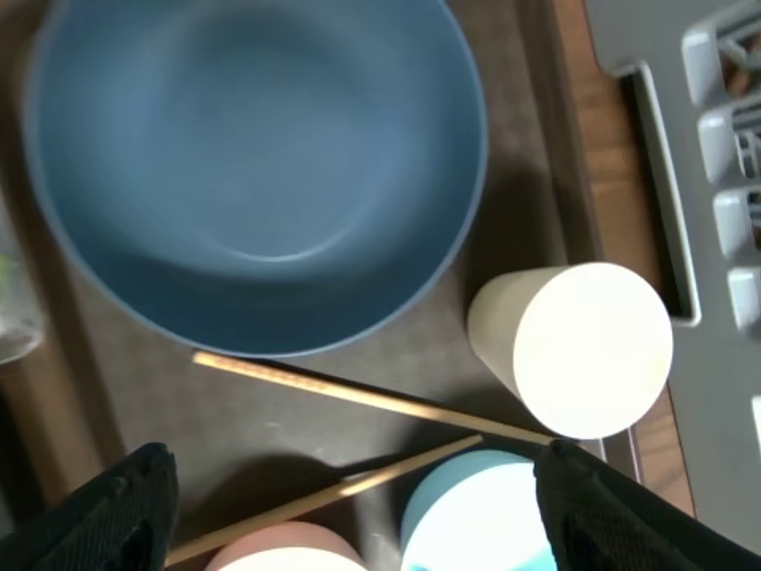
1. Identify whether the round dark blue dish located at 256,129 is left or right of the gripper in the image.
left
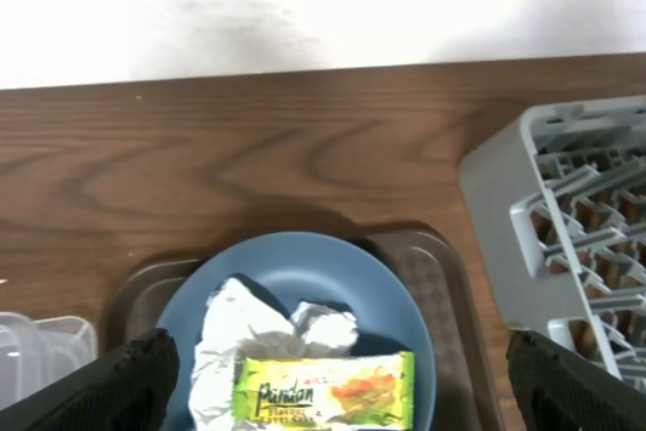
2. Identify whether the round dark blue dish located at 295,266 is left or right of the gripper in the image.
left
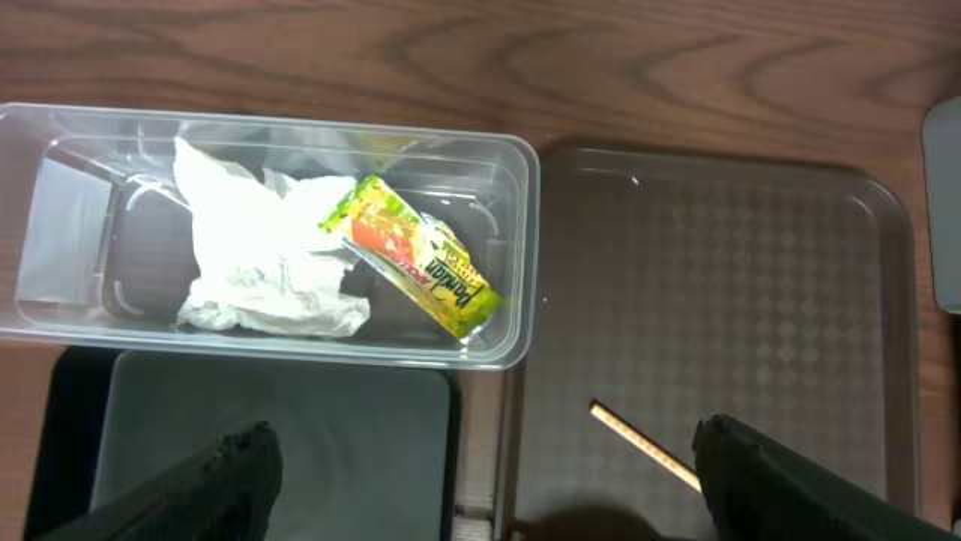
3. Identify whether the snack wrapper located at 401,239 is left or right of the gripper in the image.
left
